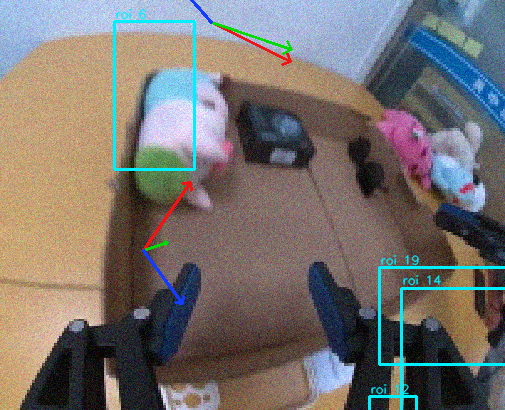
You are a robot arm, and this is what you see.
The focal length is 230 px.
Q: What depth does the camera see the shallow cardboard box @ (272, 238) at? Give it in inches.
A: 10.9
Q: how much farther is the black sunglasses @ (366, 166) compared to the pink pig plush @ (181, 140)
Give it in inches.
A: 7.8
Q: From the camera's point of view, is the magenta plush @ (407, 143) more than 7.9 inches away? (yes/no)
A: Yes.
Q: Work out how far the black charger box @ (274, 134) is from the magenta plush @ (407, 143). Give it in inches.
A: 15.5
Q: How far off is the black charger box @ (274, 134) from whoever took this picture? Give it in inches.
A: 12.6
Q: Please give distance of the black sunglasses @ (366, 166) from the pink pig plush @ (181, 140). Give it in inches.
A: 13.4
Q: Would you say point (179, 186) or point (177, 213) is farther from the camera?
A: point (177, 213)
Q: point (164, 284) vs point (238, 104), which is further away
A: point (238, 104)
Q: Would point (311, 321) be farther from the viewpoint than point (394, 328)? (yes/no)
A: Yes.
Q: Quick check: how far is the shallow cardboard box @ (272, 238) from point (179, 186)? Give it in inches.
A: 4.9
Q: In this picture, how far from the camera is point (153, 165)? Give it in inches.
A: 7.8
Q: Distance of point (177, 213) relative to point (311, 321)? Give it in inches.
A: 7.5
